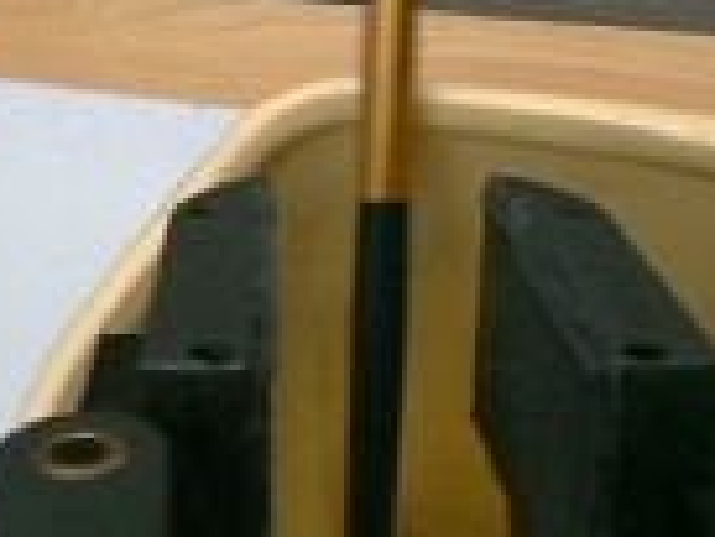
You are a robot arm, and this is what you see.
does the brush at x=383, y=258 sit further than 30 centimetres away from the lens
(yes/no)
no
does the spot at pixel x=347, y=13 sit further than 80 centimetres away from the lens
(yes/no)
no
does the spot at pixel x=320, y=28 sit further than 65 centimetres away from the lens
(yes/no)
no
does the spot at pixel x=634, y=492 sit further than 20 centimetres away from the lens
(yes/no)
no
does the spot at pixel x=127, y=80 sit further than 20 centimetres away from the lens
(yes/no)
yes
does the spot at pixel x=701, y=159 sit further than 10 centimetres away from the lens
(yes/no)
yes
